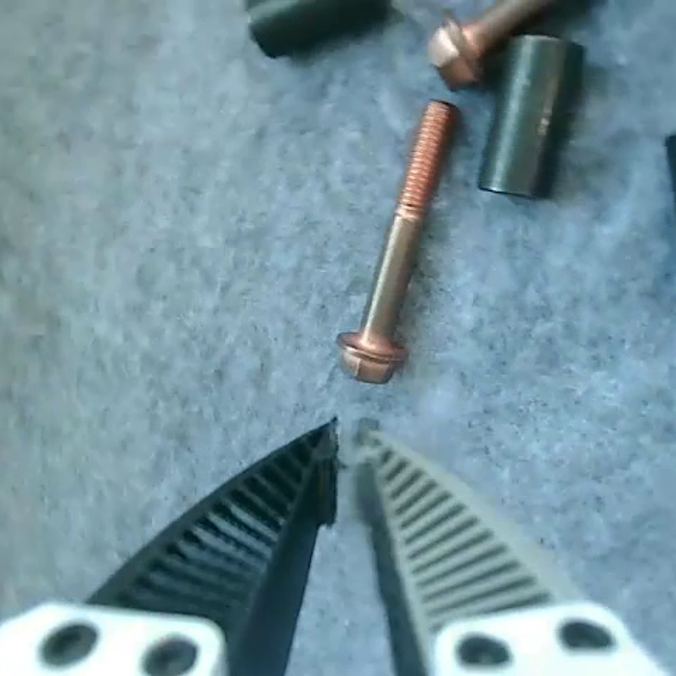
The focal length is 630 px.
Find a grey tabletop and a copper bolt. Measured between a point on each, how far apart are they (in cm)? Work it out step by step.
Grey tabletop: pixel (79, 210), depth ≈ 22.3 cm
Copper bolt: pixel (396, 268), depth ≈ 16.9 cm
Difference in the image plane ≈ 11.1 cm
Depth difference = 22.3 - 16.9 = 5.4 cm
Distance = √(difference in the image plane² + depth difference²) = √(11.1² + 5.4²) = 12.3 cm
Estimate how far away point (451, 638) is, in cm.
7.4
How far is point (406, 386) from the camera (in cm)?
18.3
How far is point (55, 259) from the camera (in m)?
0.233
